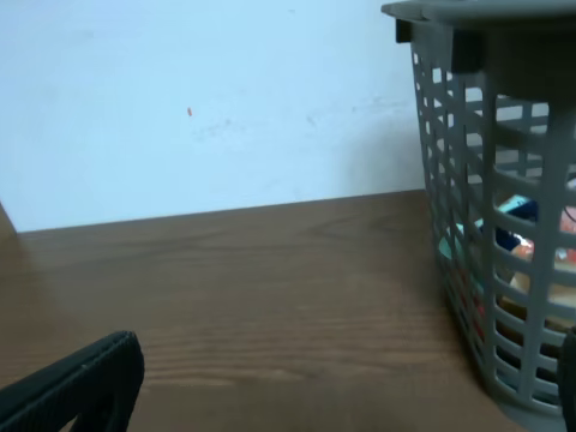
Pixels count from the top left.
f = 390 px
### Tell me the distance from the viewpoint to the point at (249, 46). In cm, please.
56.0 cm

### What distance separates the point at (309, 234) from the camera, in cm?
55.7 cm

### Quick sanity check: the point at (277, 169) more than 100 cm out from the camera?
no

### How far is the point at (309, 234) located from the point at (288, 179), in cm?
12.5 cm

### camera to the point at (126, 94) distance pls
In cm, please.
60.7 cm

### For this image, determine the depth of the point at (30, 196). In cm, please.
69.7 cm

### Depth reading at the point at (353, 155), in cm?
61.6 cm

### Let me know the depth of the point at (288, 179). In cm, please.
64.3 cm

